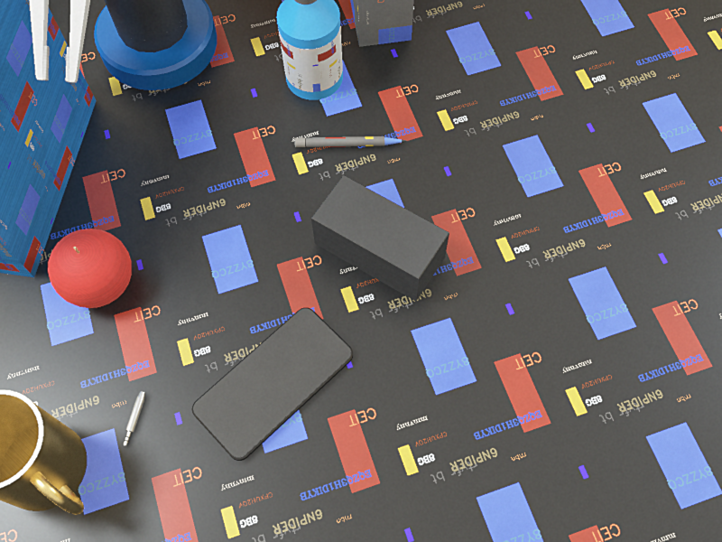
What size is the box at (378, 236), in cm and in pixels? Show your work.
Real size ~ 13.1 cm
Edge pixels: (322, 204), (436, 269)
Size in the image = sqrt((436 - 322)**2 + (269 - 204)**2) = 131 px
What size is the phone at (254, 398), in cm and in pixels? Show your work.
Real size ~ 15.3 cm
Edge pixels: (213, 437), (330, 328)
Size in the image = sqrt((330 - 213)**2 + (437 - 328)**2) = 160 px
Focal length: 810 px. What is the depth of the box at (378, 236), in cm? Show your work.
Depth = focal length * real size / size in the image = 810 * 13.1 / 131 = 81.0 cm
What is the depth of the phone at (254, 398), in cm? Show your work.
Depth = focal length * real size / size in the image = 810 * 15.3 / 160 = 77.5 cm
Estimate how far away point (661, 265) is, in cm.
83.8
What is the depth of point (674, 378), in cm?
78.8
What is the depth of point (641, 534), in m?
0.727
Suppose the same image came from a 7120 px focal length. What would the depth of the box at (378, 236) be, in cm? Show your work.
Depth = focal length * real size / size in the image = 7120 * 13.1 / 131 = 712.0 cm
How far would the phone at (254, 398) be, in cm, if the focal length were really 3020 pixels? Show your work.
Depth = focal length * real size / size in the image = 3020 * 15.3 / 160 = 288.8 cm
